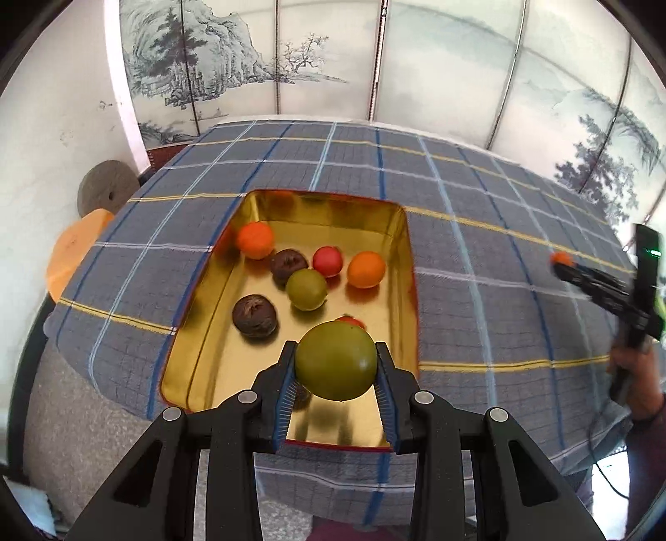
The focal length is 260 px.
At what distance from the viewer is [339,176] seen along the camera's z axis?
382 millimetres

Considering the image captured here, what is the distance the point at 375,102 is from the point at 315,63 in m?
0.314

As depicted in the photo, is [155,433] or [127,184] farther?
[127,184]

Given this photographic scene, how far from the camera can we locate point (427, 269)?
0.905ft

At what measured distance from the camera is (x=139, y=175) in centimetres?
127.0

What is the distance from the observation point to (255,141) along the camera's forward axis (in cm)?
46.4

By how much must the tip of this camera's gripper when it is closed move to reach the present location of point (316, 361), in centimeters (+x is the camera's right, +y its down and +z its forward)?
(-0.6, -0.5, -3.7)

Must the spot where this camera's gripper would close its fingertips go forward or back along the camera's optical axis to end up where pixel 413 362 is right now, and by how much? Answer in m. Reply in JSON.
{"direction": "forward", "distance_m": 0.039}

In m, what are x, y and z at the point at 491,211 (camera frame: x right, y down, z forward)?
(0.266, -0.120, 0.362)

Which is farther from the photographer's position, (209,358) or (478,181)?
(478,181)

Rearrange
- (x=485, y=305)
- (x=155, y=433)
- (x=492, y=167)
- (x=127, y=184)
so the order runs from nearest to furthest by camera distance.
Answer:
(x=155, y=433) < (x=485, y=305) < (x=492, y=167) < (x=127, y=184)

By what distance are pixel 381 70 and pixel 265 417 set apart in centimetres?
101.1

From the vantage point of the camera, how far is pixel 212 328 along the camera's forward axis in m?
0.217

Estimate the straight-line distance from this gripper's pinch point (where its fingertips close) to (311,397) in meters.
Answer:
0.084

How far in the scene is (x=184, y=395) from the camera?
0.168 m

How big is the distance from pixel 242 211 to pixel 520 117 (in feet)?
3.484

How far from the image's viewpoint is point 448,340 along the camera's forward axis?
22.5cm

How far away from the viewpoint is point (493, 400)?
18.7 centimetres

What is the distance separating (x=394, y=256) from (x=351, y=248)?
0.159ft

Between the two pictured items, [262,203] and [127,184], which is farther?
[127,184]

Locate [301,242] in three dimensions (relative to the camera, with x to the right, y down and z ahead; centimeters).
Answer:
(-3.6, -4.5, 28.8)

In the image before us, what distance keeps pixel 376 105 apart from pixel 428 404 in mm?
1011

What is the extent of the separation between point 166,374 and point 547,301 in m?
0.425

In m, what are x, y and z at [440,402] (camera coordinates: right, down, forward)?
(0.033, 0.037, 0.068)

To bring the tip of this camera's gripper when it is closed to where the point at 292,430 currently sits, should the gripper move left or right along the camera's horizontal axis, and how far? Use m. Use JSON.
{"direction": "left", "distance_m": 0.032}

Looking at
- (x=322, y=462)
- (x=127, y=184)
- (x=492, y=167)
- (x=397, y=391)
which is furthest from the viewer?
(x=127, y=184)

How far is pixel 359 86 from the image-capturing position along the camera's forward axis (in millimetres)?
759
